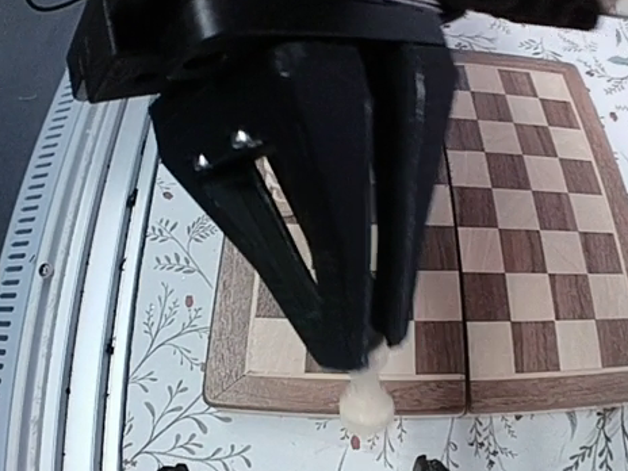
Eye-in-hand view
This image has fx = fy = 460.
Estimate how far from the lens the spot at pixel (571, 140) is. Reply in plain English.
I'd estimate 311 millimeters.
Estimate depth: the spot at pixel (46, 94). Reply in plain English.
398 millimeters or so.
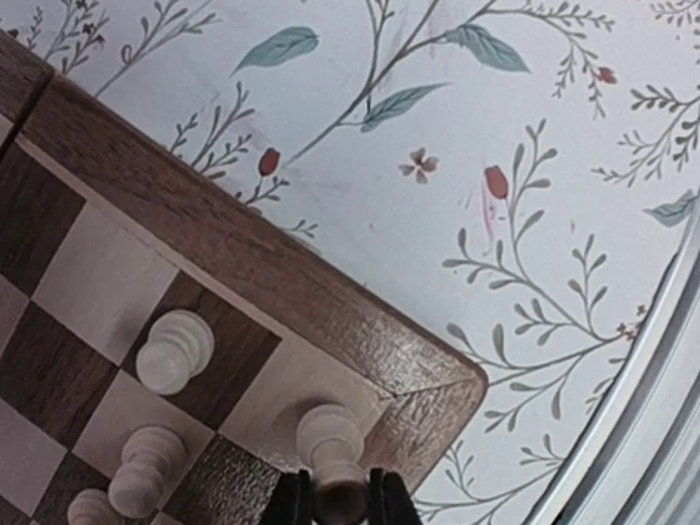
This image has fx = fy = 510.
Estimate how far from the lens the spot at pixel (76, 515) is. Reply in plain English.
I'd estimate 110 millimeters.
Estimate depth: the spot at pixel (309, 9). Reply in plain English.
142 millimeters or so.
